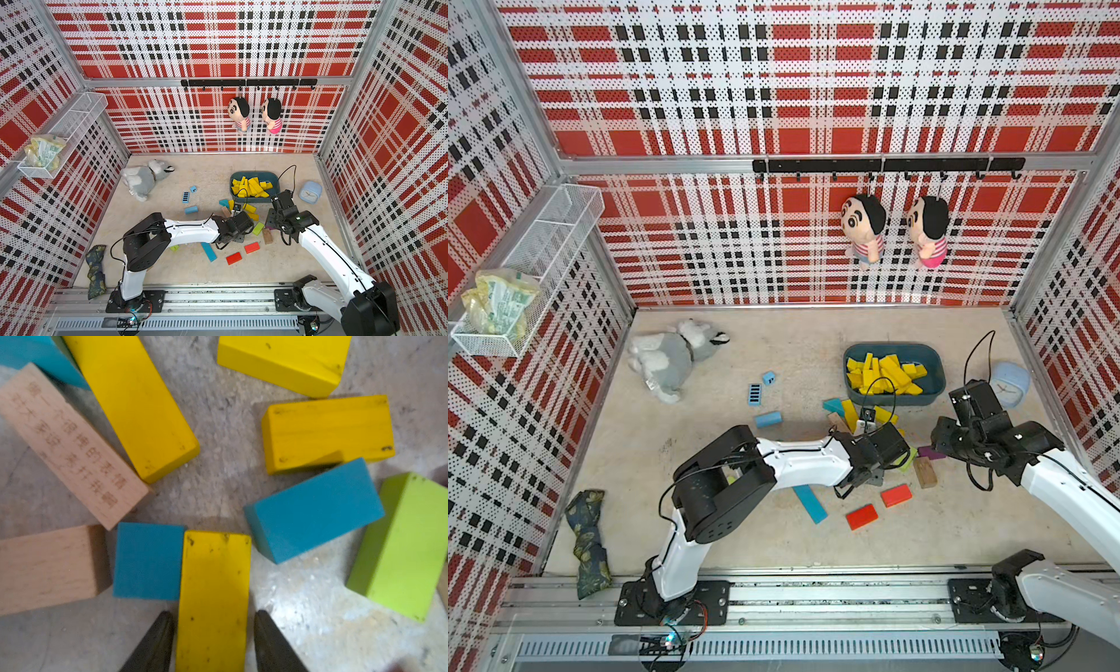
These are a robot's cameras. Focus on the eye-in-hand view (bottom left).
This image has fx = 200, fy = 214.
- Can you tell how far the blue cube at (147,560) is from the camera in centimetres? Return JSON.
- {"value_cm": 8}
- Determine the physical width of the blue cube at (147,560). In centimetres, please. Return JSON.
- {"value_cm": 3}
